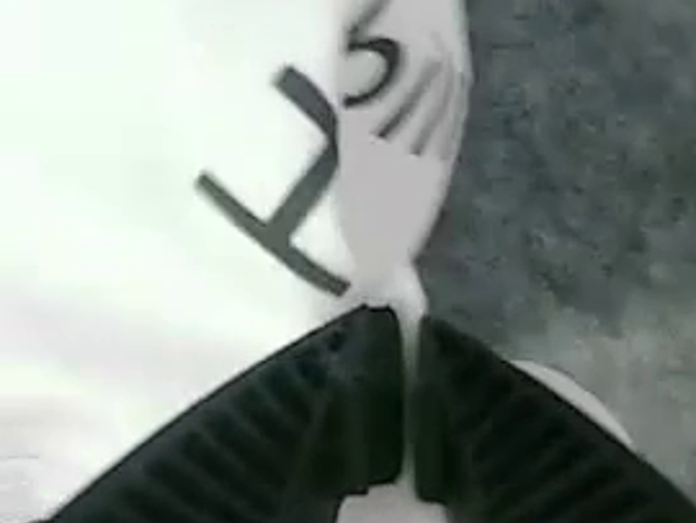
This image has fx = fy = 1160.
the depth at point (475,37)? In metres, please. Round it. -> 0.20
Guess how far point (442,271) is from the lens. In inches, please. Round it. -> 8
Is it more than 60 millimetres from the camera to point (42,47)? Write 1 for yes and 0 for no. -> 1
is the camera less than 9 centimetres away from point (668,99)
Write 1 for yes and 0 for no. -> 0
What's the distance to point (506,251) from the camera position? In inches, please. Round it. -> 8
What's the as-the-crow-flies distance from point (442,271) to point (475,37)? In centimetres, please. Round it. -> 4
